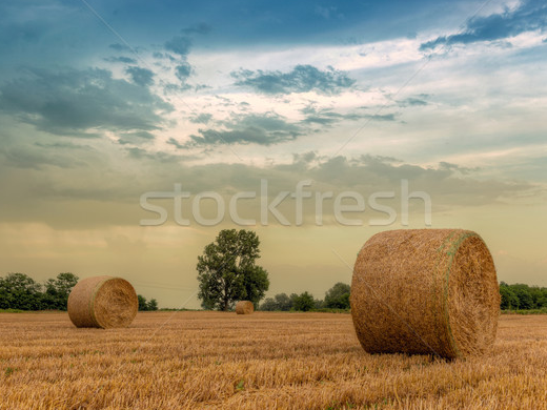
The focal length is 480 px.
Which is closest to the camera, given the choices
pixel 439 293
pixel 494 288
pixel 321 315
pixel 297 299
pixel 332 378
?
pixel 332 378

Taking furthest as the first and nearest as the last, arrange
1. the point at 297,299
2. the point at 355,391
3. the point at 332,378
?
the point at 297,299 > the point at 332,378 > the point at 355,391

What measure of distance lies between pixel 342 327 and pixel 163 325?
6.82m

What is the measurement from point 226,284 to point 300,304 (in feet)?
31.1

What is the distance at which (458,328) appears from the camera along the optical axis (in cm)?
844

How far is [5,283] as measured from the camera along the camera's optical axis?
46.3 meters

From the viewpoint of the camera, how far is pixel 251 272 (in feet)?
181

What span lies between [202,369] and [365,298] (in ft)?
12.1

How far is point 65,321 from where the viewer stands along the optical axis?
23325 mm

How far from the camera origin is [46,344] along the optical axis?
34.1 ft

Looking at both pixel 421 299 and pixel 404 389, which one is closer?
pixel 404 389

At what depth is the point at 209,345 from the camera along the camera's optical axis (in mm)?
10080

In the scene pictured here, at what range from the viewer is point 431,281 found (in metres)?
8.24

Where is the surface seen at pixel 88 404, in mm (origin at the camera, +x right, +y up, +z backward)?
(-1828, -1978, -4780)

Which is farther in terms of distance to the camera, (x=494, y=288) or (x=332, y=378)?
(x=494, y=288)

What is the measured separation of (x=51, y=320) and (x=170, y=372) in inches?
826

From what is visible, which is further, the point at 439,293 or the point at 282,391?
the point at 439,293

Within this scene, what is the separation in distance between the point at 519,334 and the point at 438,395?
11.0 meters

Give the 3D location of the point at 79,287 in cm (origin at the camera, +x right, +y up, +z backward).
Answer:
(-704, -301, -1753)

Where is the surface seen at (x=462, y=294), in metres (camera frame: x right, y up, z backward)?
(3.55, -1.70, -8.90)

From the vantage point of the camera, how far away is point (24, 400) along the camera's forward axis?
472 cm

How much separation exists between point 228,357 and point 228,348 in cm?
149

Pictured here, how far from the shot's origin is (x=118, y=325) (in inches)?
679
